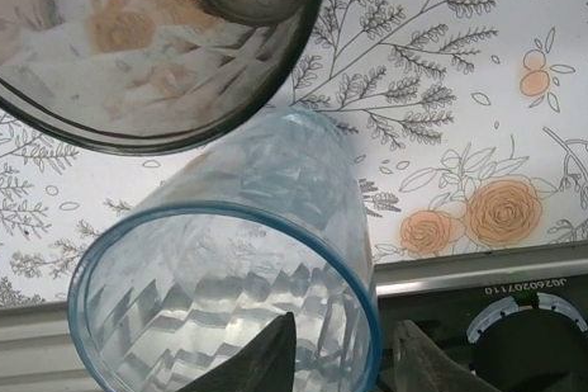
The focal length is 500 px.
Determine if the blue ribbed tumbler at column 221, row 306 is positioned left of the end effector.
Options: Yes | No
Yes
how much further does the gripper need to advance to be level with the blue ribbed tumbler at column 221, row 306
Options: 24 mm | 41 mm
24 mm
